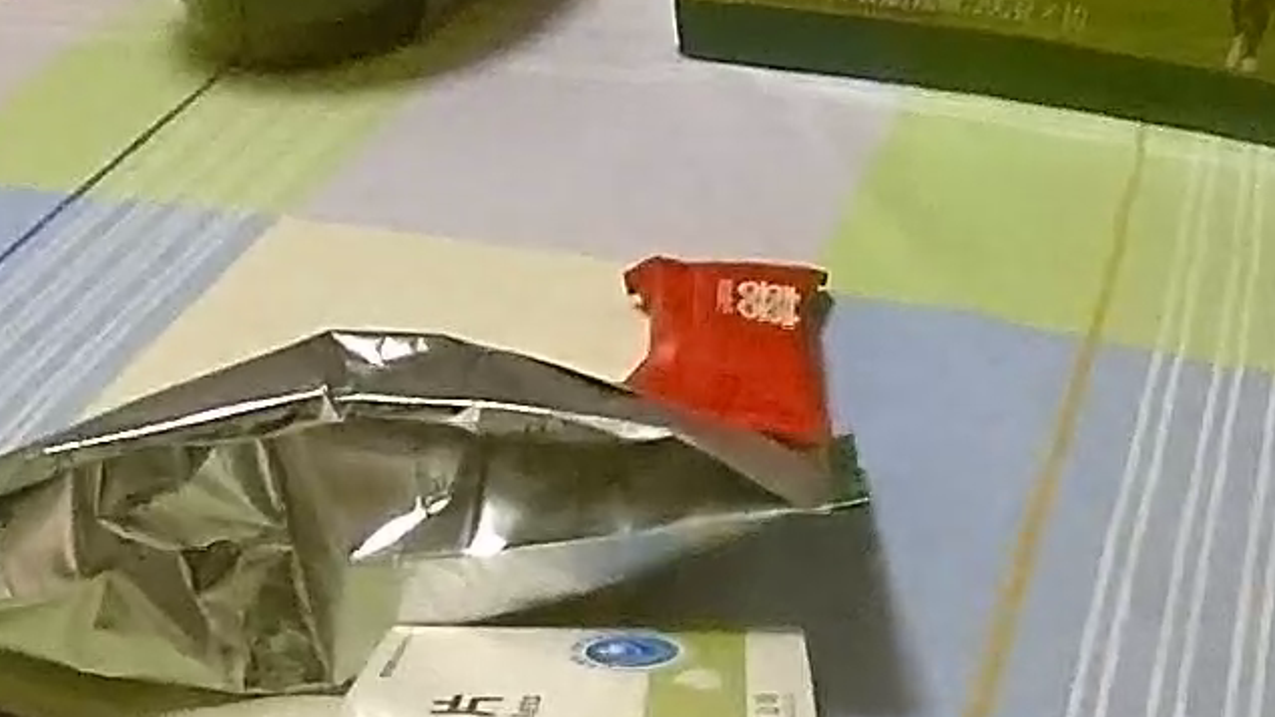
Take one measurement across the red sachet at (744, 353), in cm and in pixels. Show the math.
True span ≈ 3.7 cm
Endpoints: (643, 348), (823, 358)
Span in the image = √((823 - 643)² + (358 - 348)²) = 180 px
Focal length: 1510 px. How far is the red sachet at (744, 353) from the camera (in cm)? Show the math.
Distance from the camera = focal length × true span / span in the image = 1510 × 3.7 / 180 = 31.0 cm
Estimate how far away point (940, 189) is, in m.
0.370
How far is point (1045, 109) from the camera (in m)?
0.395
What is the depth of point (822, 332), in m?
0.325
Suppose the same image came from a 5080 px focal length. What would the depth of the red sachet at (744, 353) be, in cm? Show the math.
Distance from the camera = focal length × true span / span in the image = 5080 × 3.7 / 180 = 104.4 cm
